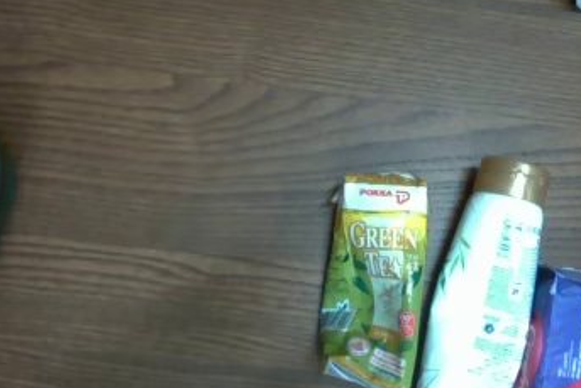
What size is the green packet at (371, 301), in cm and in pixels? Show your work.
Actual span ≈ 12.9 cm
Opposite edges: (362, 386), (386, 175)
Span in pixels = sqrt((386 - 362)^2 + (386 - 175)^2) = 212 px
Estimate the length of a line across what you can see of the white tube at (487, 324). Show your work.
Actual span ≈ 6.2 cm
Opposite edges: (430, 312), (526, 332)
Span in pixels = sqrt((526 - 430)^2 + (332 - 312)^2) = 98 px
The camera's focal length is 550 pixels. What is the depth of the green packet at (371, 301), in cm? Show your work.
Depth = focal length * actual span / span in pixels = 550 * 12.9 / 212 = 33.5 cm
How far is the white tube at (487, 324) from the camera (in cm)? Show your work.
Depth = focal length * actual span / span in pixels = 550 * 6.2 / 98 = 34.8 cm
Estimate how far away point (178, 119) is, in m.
0.382
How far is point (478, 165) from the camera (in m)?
0.398
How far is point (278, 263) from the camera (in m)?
0.380
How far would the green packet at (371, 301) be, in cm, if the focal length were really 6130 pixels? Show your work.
Depth = focal length * actual span / span in pixels = 6130 * 12.9 / 212 = 373.0 cm
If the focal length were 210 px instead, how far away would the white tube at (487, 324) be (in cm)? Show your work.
Depth = focal length * actual span / span in pixels = 210 * 6.2 / 98 = 13.3 cm
